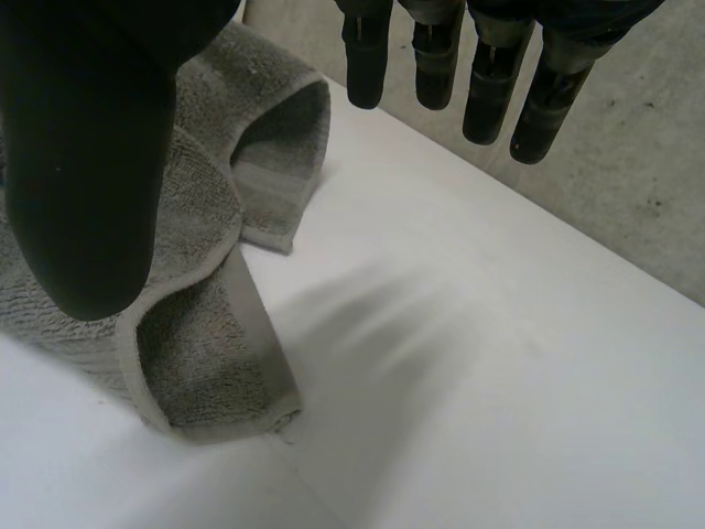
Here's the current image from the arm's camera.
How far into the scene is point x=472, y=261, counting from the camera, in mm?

372mm.

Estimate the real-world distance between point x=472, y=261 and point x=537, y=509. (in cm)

20.6cm.

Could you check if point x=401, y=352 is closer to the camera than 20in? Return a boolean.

True

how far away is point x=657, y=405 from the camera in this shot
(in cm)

30.9cm.

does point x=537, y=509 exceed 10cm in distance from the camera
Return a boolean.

True

